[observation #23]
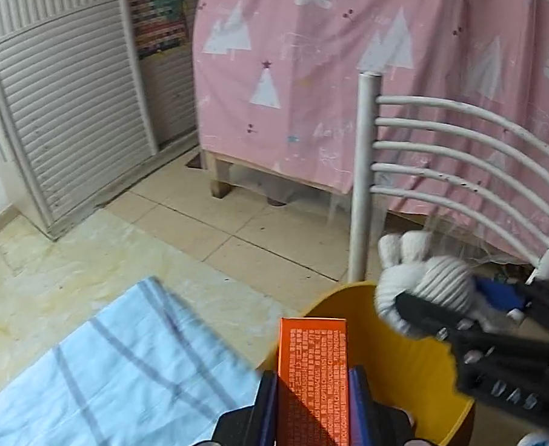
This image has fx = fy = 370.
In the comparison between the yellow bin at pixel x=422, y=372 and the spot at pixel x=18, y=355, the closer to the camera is the yellow bin at pixel x=422, y=372.
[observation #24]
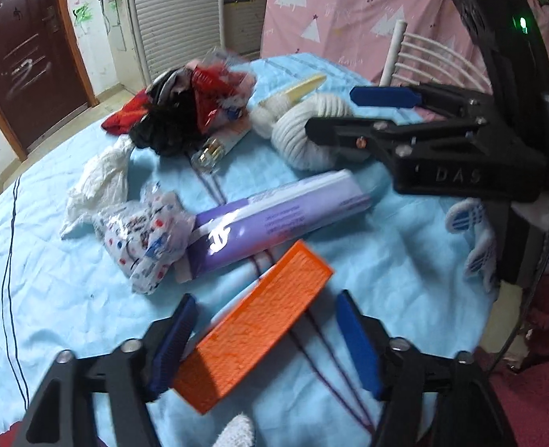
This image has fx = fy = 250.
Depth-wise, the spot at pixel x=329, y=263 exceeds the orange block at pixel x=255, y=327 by 2 inches.
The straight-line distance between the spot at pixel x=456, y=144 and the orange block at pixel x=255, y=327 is 5 inches.
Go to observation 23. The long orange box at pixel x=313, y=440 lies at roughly 4 inches from the camera.
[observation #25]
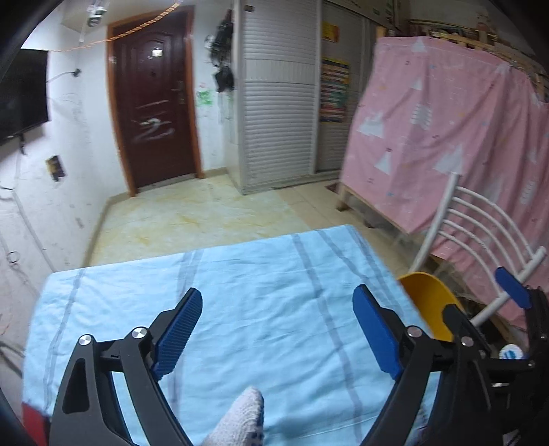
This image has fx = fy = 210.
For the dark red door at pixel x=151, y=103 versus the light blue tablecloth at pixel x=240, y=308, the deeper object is the dark red door.
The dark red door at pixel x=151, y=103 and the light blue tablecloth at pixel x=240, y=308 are 90 inches apart.
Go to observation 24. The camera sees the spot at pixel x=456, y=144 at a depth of 3 inches.
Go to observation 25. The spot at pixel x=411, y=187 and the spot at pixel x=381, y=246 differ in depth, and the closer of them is the spot at pixel x=411, y=187.
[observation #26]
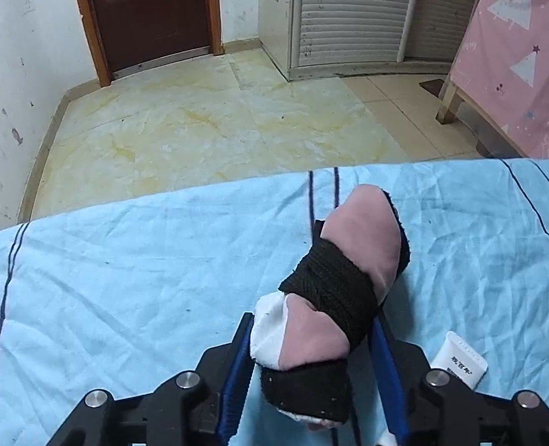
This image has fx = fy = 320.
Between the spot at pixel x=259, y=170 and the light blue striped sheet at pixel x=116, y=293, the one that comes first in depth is the light blue striped sheet at pixel x=116, y=293.
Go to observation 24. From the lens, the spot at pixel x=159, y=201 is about 5 inches away.
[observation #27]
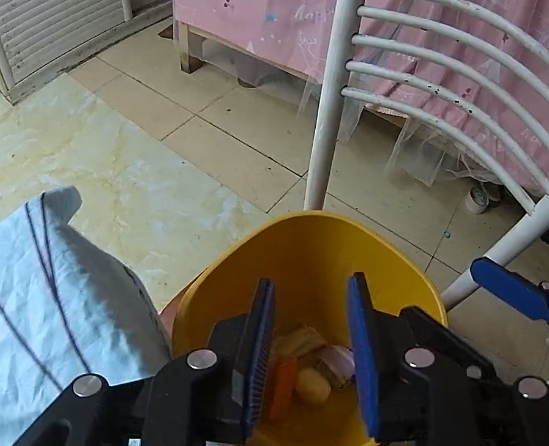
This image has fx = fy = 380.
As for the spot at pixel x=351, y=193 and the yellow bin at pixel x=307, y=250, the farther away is the spot at pixel x=351, y=193.
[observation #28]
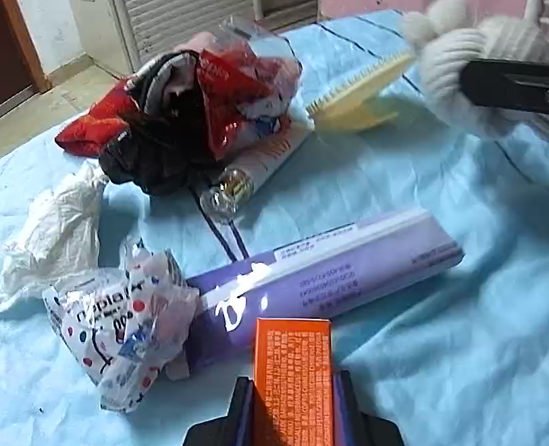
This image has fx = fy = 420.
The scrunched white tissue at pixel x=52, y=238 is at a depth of 7 inches.
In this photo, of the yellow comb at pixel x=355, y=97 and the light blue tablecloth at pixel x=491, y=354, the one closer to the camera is the light blue tablecloth.
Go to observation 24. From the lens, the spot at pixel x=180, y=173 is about 7 inches away.
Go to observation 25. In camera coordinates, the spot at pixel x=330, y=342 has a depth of 8 inches.
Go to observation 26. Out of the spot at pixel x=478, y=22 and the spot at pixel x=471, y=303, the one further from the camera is the spot at pixel x=478, y=22.
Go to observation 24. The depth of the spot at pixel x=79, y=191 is 5 inches.
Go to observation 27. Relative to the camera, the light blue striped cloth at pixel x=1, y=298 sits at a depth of 7 inches.
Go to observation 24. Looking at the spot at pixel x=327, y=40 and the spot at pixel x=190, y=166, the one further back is the spot at pixel x=327, y=40.
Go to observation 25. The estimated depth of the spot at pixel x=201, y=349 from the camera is 7 inches.
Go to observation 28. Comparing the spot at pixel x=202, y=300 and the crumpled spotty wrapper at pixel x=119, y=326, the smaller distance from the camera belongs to the crumpled spotty wrapper at pixel x=119, y=326.
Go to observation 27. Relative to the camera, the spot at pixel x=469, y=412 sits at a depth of 2 inches.
